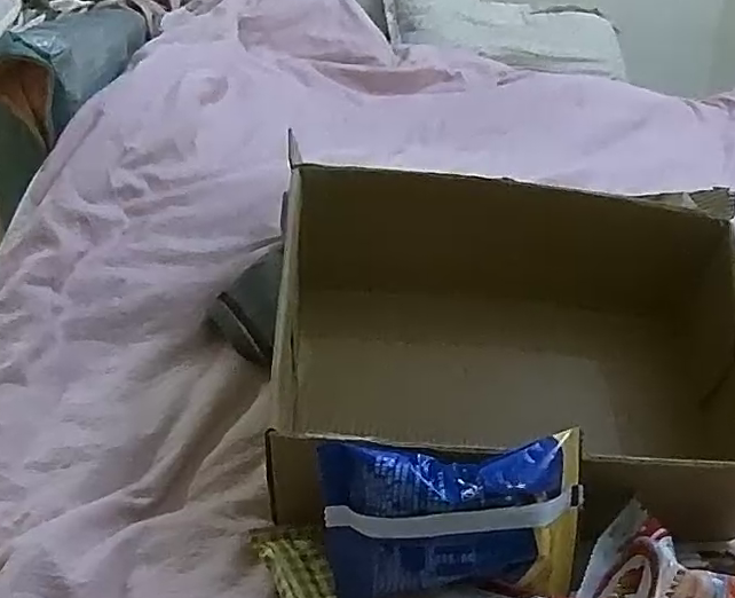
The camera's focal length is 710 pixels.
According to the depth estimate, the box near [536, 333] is 45.9cm from the camera.
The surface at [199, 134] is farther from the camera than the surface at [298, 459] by 40.7cm.
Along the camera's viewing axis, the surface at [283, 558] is 30.3cm out.
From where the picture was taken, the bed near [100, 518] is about 31.8cm away.
